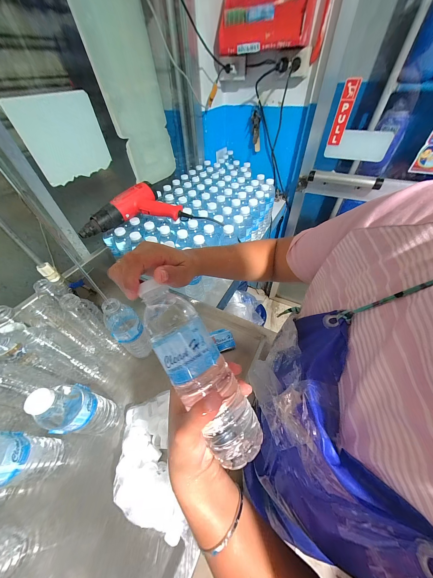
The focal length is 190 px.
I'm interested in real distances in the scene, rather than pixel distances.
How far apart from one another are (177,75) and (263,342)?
1168 mm

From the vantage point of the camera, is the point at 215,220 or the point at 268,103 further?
the point at 268,103

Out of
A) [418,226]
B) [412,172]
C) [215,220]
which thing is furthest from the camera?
[412,172]

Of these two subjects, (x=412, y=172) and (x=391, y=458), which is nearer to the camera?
(x=391, y=458)

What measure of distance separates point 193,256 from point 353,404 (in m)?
0.238

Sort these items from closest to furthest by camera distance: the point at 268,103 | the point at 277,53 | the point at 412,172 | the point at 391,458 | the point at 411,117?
the point at 391,458 → the point at 277,53 → the point at 412,172 → the point at 268,103 → the point at 411,117

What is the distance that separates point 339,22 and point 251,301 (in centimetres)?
106.4

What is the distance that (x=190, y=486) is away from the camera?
0.640 feet

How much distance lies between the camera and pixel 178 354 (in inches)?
7.41

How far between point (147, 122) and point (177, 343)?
2.660 feet

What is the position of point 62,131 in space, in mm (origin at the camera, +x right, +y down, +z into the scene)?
(-425, -434, 534)

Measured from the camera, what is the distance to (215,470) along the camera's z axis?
0.706 ft

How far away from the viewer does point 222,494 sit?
0.206 metres

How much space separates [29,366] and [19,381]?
29mm

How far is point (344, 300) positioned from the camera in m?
0.221

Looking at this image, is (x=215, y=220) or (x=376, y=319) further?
(x=215, y=220)

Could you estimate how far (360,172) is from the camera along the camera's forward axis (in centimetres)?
151.1

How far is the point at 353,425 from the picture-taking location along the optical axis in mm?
162

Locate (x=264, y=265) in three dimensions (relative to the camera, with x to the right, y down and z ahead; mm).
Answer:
(91, -45, 365)

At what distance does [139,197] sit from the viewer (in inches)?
23.63

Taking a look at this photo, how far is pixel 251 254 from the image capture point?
1.165 ft

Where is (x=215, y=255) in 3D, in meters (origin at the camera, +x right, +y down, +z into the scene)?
(-0.002, -0.055, 0.313)

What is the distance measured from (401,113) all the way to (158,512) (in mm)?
2278
